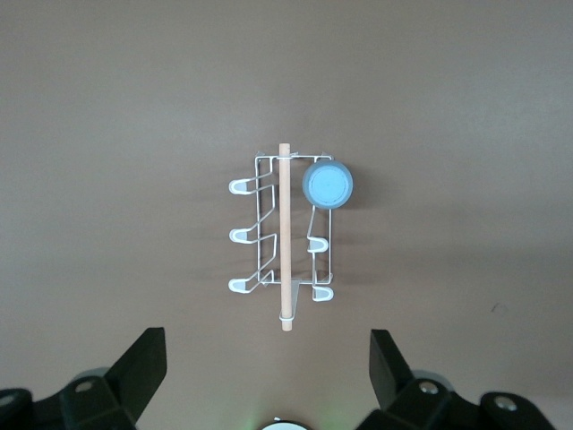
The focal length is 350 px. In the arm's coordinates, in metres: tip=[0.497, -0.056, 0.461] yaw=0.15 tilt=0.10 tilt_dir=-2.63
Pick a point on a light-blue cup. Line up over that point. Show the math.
Light-blue cup: at (327, 181)
Where the gripper would land: (307, 221)
Offset right in the image ≈ 0.032 m
Offset up in the image ≈ 0.074 m
Image right, in the arm's axes = (cos(yaw), sin(yaw)) = (cos(0.15), sin(0.15)) = (0.989, 0.149)
Image up, in the arm's axes = (-sin(yaw), cos(yaw)) = (-0.149, 0.989)
Move = offset right · image right + offset up · image up = 0.032 · (0.989, 0.149) + 0.074 · (-0.149, 0.989) = (0.021, 0.078) m
New position = tip + move = (0.497, -0.056) + (0.021, 0.078) = (0.518, 0.022) m
Length of the move = √(0.021² + 0.078²) = 0.081 m
Already lined up (within 0.02 m)? 0.081 ≥ 0.02, so no
